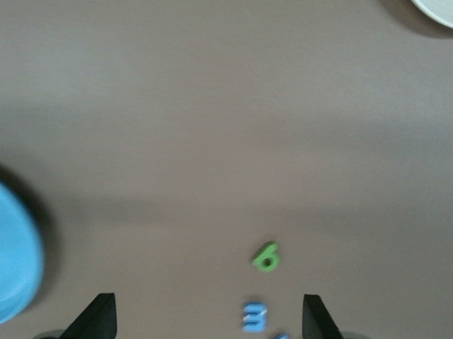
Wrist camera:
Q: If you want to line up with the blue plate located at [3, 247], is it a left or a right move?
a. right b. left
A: b.
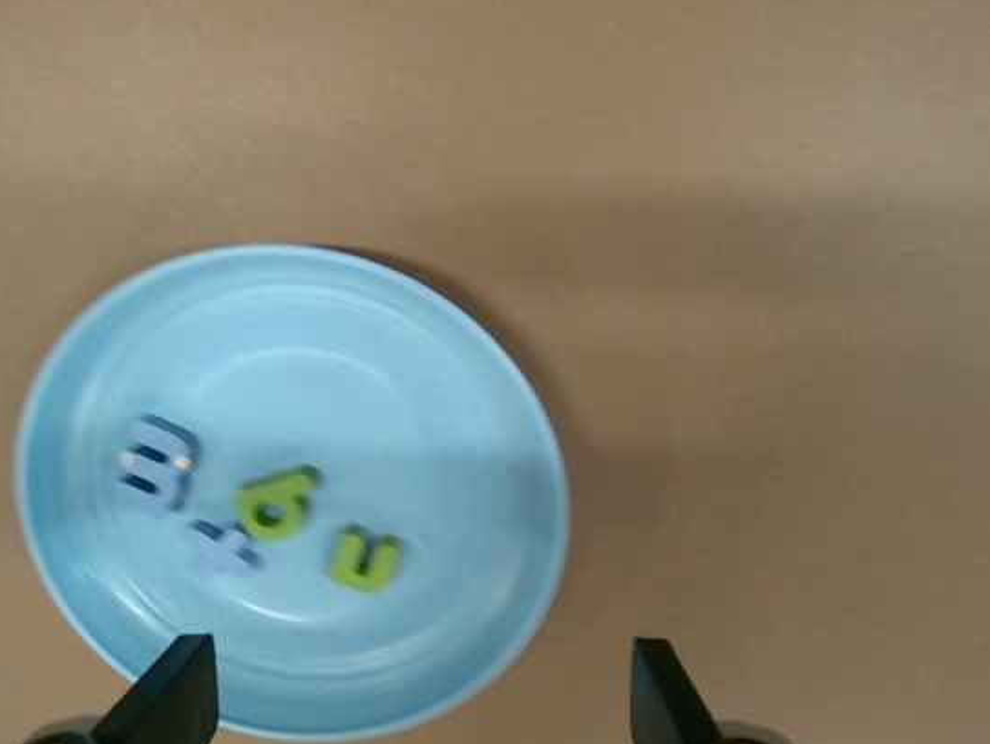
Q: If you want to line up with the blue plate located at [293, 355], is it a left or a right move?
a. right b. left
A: b.
